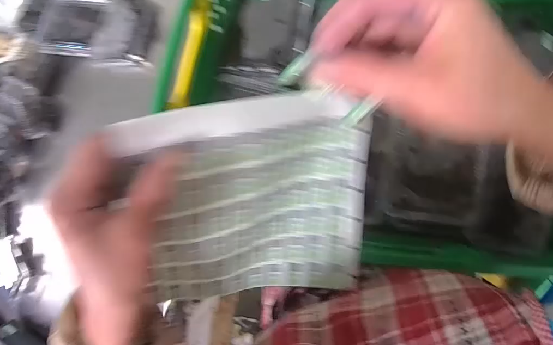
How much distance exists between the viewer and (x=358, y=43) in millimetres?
167

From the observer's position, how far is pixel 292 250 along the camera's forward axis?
0.317 metres

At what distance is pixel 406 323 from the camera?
207 mm

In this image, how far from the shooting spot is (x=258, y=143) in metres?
0.241

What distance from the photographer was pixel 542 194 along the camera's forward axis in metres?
0.165

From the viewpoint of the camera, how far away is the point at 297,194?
29.6cm

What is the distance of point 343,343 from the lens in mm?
228

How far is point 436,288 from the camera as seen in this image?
0.768ft

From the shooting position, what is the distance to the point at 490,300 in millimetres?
190
